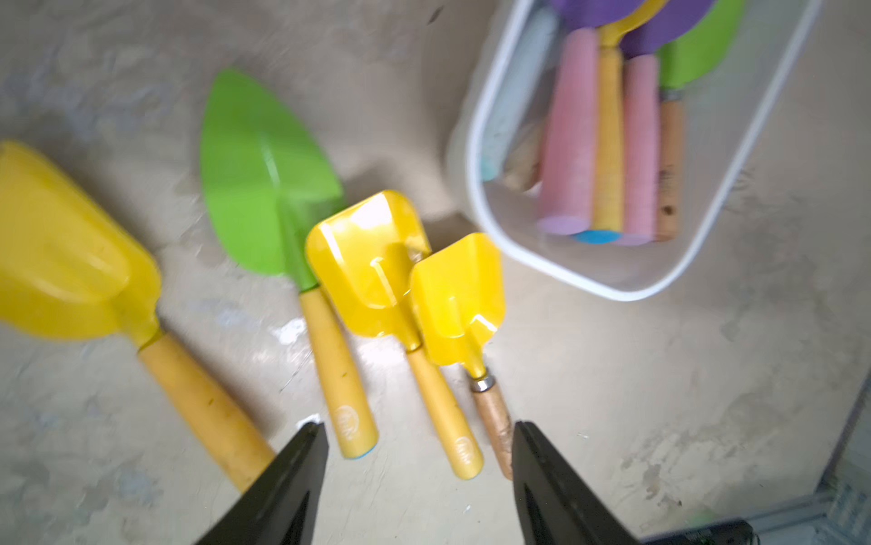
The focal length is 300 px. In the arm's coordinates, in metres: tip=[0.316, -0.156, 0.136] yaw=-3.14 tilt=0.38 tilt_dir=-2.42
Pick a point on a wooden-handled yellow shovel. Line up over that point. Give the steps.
Wooden-handled yellow shovel: at (457, 293)
Spot straight below the gripper: (372, 311)
Error right in the image: about 0.055 m
Error up in the image: about 0.010 m
Image right, in the arm's axes = (cos(yaw), sin(yaw)) = (cos(-3.14), sin(-3.14)) = (-1.000, -0.002)
Image up, in the arm's axes = (-sin(yaw), cos(yaw)) = (0.002, -1.000)
Move = error right * image right + error up * image up = 0.055 * (-1.000, -0.002) + 0.010 * (0.002, -1.000) = (-0.055, -0.010) m
Goal = tip + move = (0.316, -0.156) + (-0.055, -0.010) = (0.261, -0.166) m
Length of the move = sqrt((-0.055)^2 + (-0.010)^2) = 0.056 m
Lined up before moving (within 0.02 m)? 0.056 >= 0.02, so no
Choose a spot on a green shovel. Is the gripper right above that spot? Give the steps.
Green shovel: at (263, 188)
Spot straight below the gripper: (372, 311)
Error right in the image: about -0.055 m
Error up in the image: about 0.072 m
Image right, in the arm's axes = (cos(yaw), sin(yaw)) = (cos(-3.14), sin(-3.14)) = (-1.000, -0.002)
Image up, in the arm's axes = (-sin(yaw), cos(yaw)) = (0.002, -1.000)
Move = error right * image right + error up * image up = -0.055 * (-1.000, -0.002) + 0.072 * (0.002, -1.000) = (0.055, -0.072) m
Goal = tip + move = (0.316, -0.156) + (0.055, -0.072) = (0.371, -0.228) m
Length of the move = sqrt(0.055^2 + (-0.072)^2) = 0.091 m
Lined up (within 0.02 m)? 0.091 >= 0.02, so no
